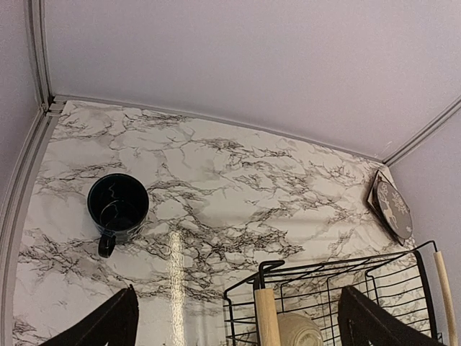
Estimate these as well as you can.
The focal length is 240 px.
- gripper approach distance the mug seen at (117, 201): 247 millimetres.
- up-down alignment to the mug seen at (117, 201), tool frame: 97 millimetres down.
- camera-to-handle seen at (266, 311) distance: 204 millimetres.
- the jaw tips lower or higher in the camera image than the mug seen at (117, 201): Lower.
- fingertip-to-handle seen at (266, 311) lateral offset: 29 millimetres right.
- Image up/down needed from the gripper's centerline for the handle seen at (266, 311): Down.
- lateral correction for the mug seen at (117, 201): 190 millimetres left.
